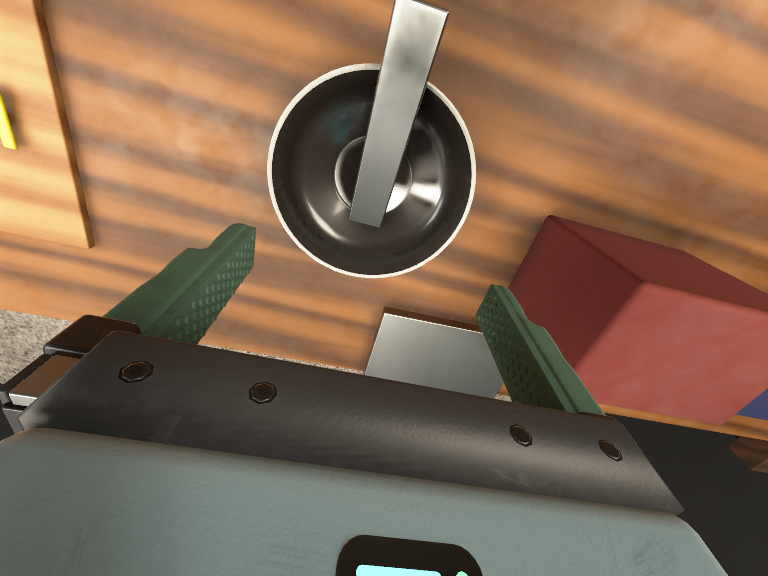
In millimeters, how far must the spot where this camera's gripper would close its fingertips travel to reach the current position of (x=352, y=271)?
174

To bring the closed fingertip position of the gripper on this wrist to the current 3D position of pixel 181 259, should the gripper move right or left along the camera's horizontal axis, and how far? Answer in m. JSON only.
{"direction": "left", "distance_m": 0.061}

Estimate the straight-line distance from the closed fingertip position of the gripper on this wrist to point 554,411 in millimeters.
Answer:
97

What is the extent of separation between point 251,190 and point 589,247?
0.323 m

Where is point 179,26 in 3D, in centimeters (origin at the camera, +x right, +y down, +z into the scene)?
(-16.5, -21.1, 25.9)

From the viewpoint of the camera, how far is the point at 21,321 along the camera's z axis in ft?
5.117

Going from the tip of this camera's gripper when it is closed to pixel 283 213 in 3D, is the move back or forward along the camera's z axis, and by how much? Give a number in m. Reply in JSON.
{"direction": "forward", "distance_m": 0.141}

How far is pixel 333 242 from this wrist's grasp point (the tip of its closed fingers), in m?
0.192

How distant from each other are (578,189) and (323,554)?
387 millimetres

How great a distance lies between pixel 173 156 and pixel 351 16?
206mm

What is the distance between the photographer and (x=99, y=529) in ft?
0.117

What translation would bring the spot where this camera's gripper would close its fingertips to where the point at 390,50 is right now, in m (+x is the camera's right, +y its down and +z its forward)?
(0.009, -0.152, 0.062)

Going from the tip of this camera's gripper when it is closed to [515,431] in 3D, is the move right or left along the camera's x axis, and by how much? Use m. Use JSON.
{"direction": "right", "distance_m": 0.031}

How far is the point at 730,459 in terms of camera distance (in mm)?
1352

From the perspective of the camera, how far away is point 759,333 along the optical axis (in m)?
0.245

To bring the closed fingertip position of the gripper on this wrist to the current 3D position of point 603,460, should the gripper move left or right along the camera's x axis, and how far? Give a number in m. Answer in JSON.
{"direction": "right", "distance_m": 0.048}

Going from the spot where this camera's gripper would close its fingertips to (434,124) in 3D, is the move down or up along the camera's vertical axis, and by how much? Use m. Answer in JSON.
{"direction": "up", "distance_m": 0.137}

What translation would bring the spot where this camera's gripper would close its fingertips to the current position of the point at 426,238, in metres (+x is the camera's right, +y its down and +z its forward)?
(0.048, -0.044, 0.175)

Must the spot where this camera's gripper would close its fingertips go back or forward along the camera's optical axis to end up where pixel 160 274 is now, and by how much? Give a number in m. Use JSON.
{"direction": "back", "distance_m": 0.057}

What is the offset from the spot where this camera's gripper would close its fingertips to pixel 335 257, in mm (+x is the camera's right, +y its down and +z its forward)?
(-45, -25, 174)
